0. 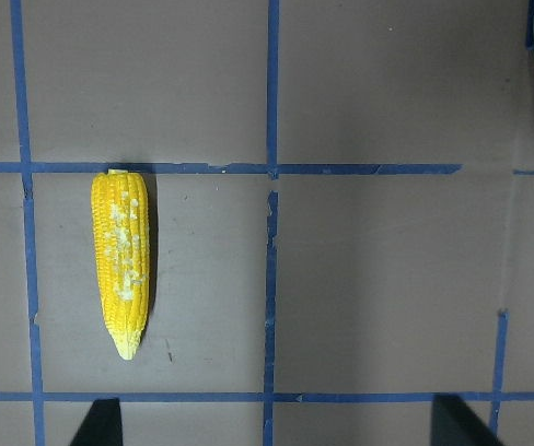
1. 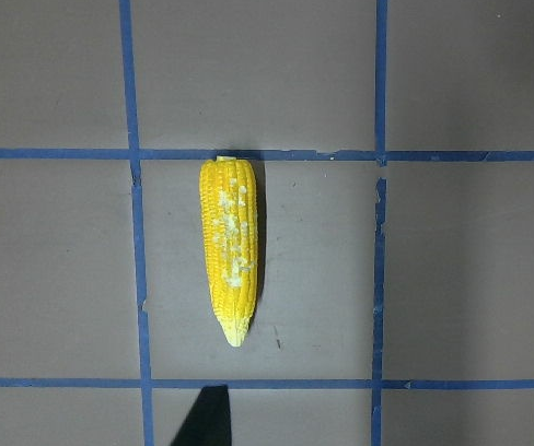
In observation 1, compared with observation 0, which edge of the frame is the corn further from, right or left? Left
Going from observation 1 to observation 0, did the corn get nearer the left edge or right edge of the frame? Left edge
